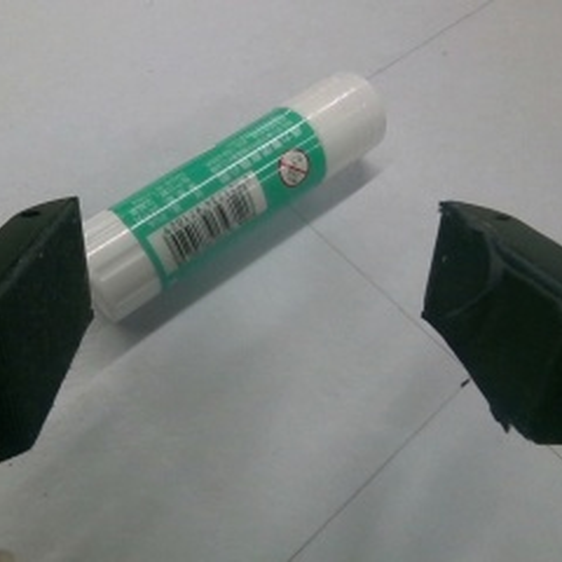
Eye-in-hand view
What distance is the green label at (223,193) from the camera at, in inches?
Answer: 5.0 in
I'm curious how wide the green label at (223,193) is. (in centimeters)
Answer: 2.2 cm
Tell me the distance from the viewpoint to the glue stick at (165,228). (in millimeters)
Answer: 123 mm
